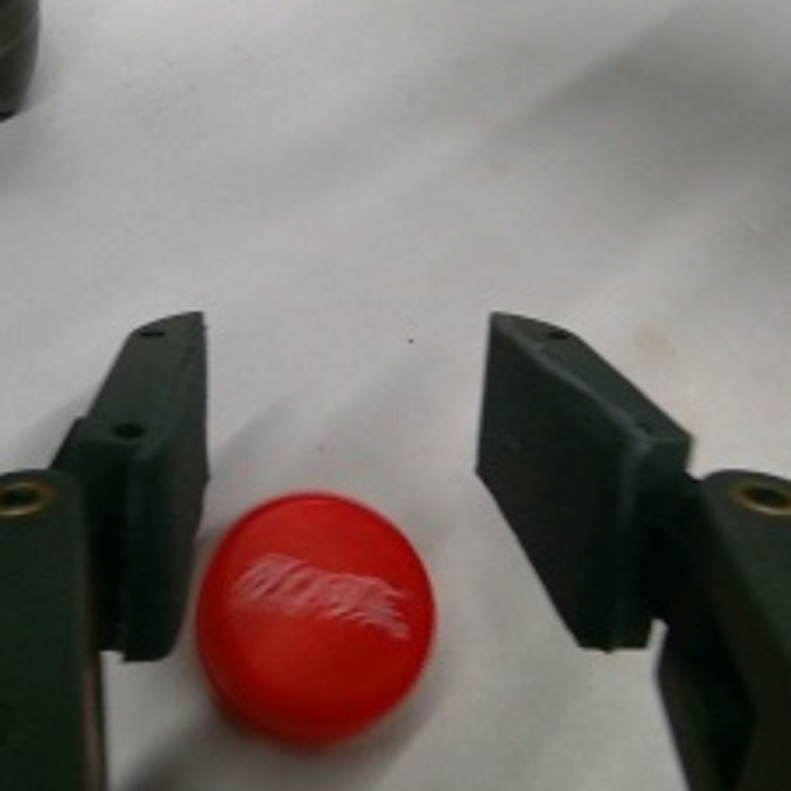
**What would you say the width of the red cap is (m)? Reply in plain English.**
I'd say 0.030 m.

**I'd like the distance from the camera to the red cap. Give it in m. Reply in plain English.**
Looks like 0.095 m.

